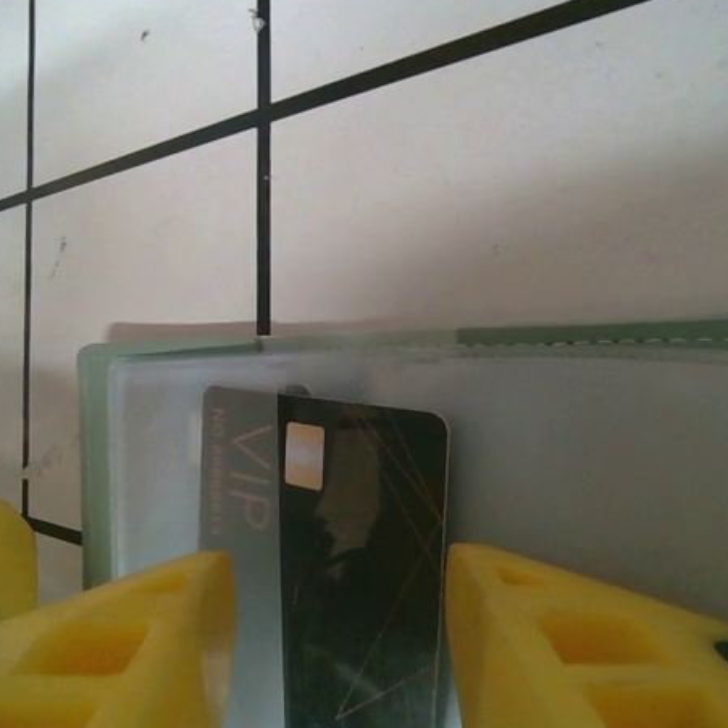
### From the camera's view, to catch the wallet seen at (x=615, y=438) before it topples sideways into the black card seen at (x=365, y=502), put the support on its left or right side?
Left

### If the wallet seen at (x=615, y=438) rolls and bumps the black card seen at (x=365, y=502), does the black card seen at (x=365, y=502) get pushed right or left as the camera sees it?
Left

